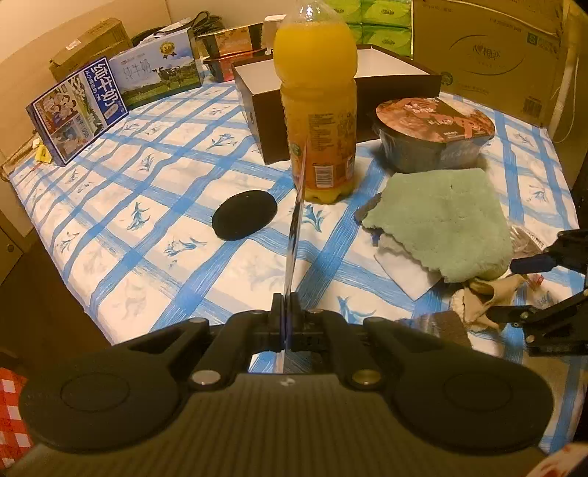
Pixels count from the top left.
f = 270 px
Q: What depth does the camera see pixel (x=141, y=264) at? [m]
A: 0.318
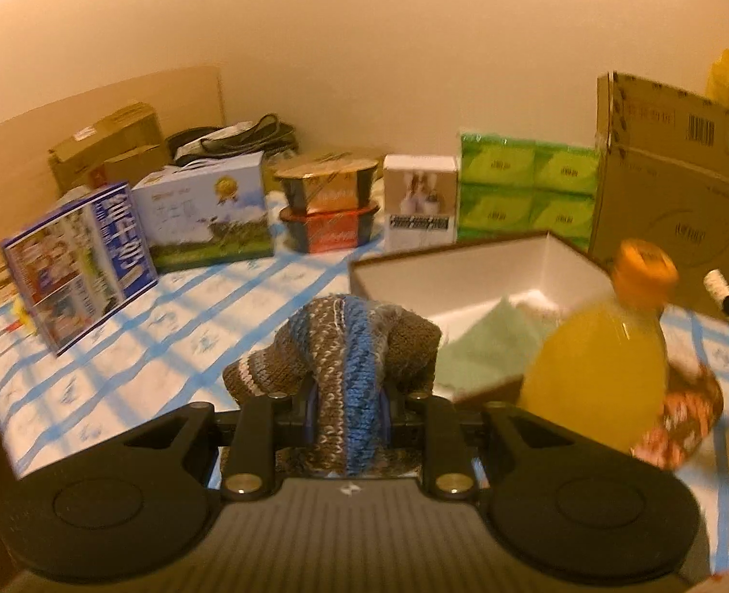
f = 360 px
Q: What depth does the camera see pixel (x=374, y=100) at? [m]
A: 1.169
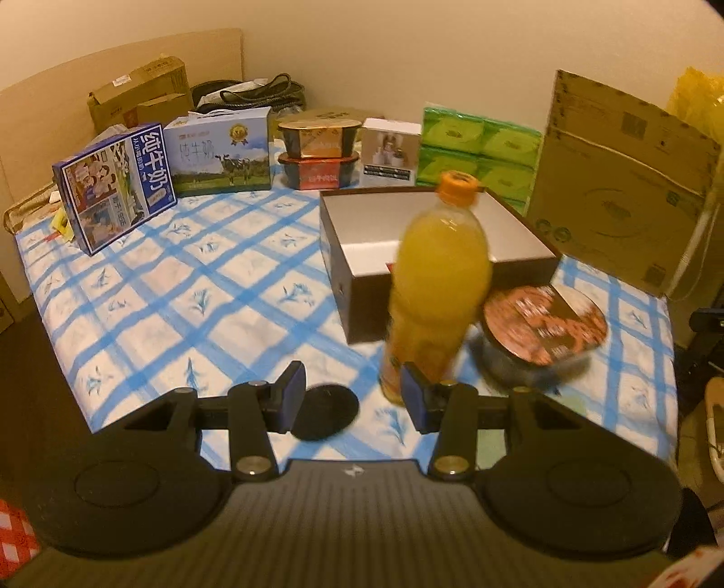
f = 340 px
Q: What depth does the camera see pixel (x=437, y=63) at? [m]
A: 1.053
